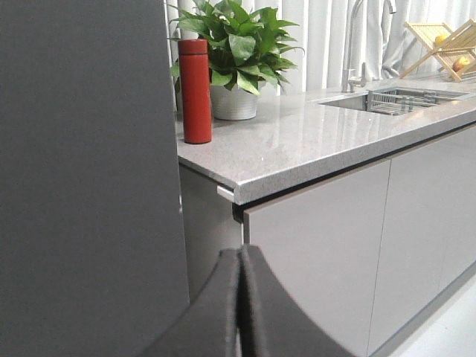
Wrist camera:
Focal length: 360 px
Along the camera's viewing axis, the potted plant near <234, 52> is 94 cm out.
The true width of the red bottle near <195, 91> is 6 cm.
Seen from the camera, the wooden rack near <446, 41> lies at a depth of 171 cm.
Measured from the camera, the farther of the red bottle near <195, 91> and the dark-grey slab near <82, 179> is the red bottle.
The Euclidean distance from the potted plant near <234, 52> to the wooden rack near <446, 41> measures 128 cm.
